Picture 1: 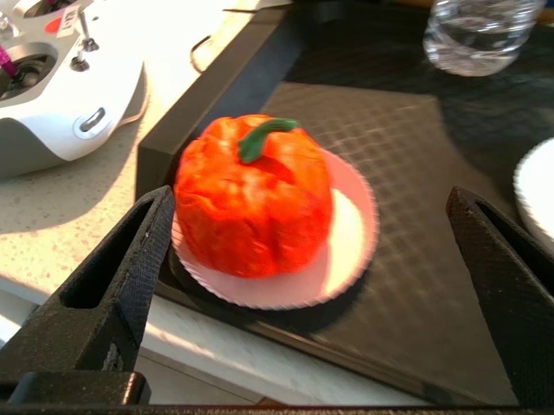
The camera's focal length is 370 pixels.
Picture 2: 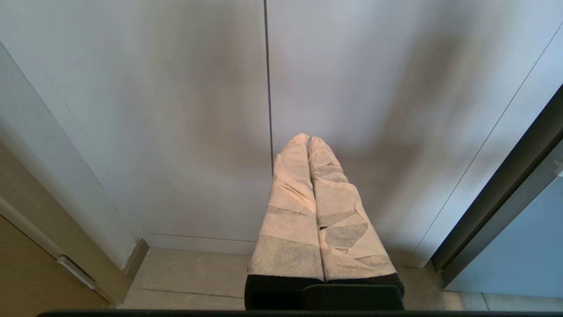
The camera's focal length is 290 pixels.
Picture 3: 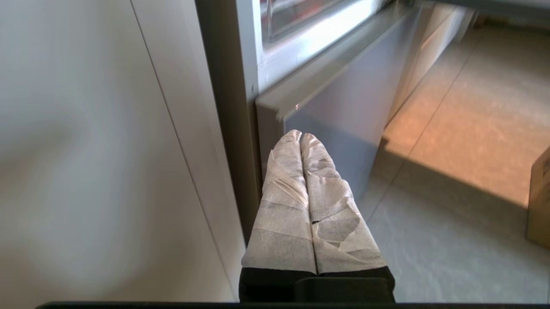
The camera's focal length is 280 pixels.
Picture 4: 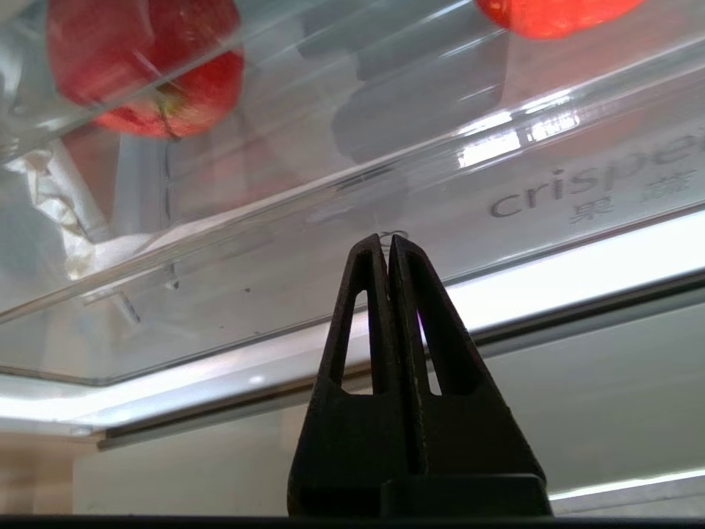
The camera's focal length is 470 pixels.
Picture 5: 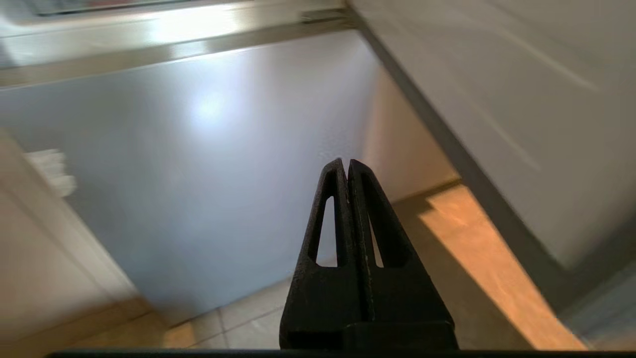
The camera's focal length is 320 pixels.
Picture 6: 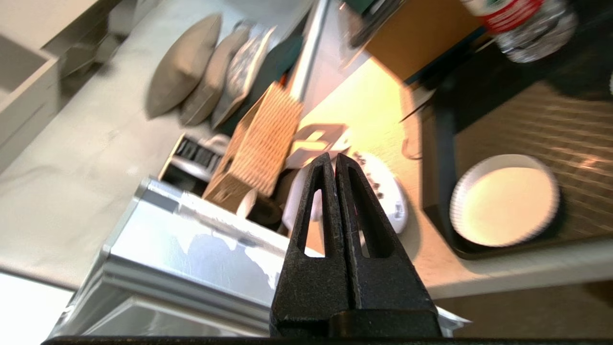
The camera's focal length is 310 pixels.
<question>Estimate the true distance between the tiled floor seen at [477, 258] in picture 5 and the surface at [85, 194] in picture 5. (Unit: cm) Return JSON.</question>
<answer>{"answer_cm": 113.8}</answer>
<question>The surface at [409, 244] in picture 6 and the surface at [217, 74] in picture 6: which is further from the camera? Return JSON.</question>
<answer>{"answer": "surface at [217, 74] in picture 6"}</answer>
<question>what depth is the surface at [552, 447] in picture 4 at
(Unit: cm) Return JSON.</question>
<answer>{"answer_cm": 18.1}</answer>
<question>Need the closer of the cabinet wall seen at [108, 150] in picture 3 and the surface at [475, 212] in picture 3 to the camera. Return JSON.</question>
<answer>{"answer": "cabinet wall seen at [108, 150] in picture 3"}</answer>
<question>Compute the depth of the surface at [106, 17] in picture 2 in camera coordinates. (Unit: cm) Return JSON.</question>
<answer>{"answer_cm": 48.6}</answer>
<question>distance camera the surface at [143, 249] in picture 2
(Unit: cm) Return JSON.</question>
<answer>{"answer_cm": 107.0}</answer>
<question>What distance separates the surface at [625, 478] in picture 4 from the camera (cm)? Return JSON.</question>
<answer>{"answer_cm": 17.1}</answer>
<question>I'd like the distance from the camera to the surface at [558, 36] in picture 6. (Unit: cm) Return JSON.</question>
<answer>{"answer_cm": 36.6}</answer>
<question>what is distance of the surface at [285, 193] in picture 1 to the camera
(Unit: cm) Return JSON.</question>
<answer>{"answer_cm": 15.3}</answer>
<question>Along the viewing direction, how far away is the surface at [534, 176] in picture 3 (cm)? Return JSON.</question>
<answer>{"answer_cm": 124.7}</answer>
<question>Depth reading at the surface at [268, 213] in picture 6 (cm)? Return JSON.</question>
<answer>{"answer_cm": 73.7}</answer>
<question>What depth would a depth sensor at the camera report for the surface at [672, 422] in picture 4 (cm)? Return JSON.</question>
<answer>{"answer_cm": 17.1}</answer>
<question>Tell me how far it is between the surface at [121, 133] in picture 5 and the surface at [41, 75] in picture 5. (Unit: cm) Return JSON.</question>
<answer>{"answer_cm": 11.8}</answer>
